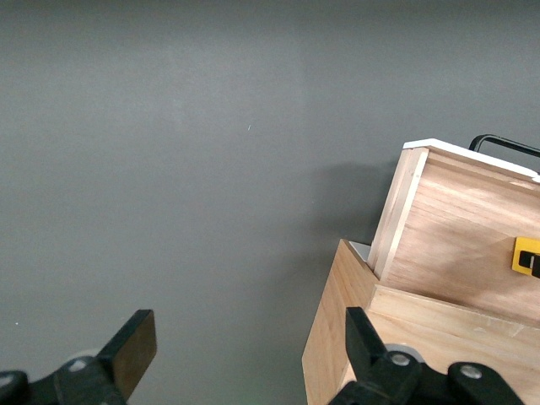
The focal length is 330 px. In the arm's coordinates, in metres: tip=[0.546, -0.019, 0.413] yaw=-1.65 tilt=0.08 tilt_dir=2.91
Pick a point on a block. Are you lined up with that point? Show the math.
Block: pixel (524, 254)
Going straight down, the gripper lands at: (269, 202)
Offset right in the image ≈ 0.349 m
Offset up in the image ≈ -0.057 m
Image right, in the arm's axes = (cos(yaw), sin(yaw)) = (cos(-1.65), sin(-1.65)) = (-0.079, -0.997)
Image up, in the arm's axes = (-sin(yaw), cos(yaw)) = (0.997, -0.079)
Move = offset right × image right + offset up × image up = 0.349 × (-0.079, -0.997) + (-0.057) × (0.997, -0.079) = (-0.084, -0.343) m
Goal = tip + move = (0.546, -0.019) + (-0.084, -0.343) = (0.462, -0.362) m
Distance to move = √((-0.084)² + (-0.343)²) = 0.353 m
Lined up (within 0.02 m)? 0.353 ≥ 0.02, so no
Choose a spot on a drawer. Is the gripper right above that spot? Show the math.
Drawer: pixel (456, 245)
Going straight down, the gripper lands at: (269, 202)
Offset right in the image ≈ 0.268 m
Offset up in the image ≈ -0.049 m
Image right, in the arm's axes = (cos(yaw), sin(yaw)) = (cos(-1.65), sin(-1.65)) = (-0.079, -0.997)
Image up, in the arm's axes = (-sin(yaw), cos(yaw)) = (0.997, -0.079)
Move = offset right × image right + offset up × image up = 0.268 × (-0.079, -0.997) + (-0.049) × (0.997, -0.079) = (-0.070, -0.263) m
Goal = tip + move = (0.546, -0.019) + (-0.070, -0.263) = (0.476, -0.282) m
Distance to move = √((-0.070)² + (-0.263)²) = 0.272 m
Lined up (within 0.02 m)? 0.272 ≥ 0.02, so no
